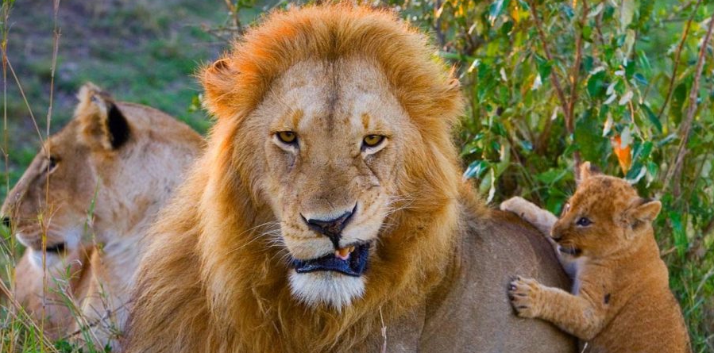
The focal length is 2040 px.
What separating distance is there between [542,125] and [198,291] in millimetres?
3951

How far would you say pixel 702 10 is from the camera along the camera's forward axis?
9620 mm

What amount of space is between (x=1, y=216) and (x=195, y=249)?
210 centimetres

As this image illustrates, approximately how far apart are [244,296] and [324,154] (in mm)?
784

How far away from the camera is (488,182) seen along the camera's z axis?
9107mm

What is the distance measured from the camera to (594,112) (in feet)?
30.3

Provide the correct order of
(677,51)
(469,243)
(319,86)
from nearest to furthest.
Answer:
(319,86)
(469,243)
(677,51)

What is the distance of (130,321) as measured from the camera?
24.9 feet

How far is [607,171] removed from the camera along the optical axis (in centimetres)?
999

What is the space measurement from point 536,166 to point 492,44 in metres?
1.07

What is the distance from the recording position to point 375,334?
6.76 m

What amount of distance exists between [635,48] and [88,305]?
9.43ft

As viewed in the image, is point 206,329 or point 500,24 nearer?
point 206,329

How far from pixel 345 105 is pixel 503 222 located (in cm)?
197

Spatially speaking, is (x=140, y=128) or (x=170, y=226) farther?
(x=140, y=128)

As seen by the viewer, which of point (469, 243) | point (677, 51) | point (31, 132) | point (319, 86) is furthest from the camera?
point (31, 132)

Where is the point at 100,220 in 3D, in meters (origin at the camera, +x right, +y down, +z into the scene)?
(-1.28, 0.22, 10.19)

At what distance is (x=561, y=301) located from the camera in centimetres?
762

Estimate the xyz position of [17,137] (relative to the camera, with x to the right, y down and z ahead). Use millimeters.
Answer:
(-2736, -313, 16467)

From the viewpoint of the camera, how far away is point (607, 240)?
7995 mm

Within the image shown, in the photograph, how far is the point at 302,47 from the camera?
6.54m

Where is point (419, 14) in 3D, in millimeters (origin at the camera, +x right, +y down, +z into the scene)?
(329, -849, 10712)
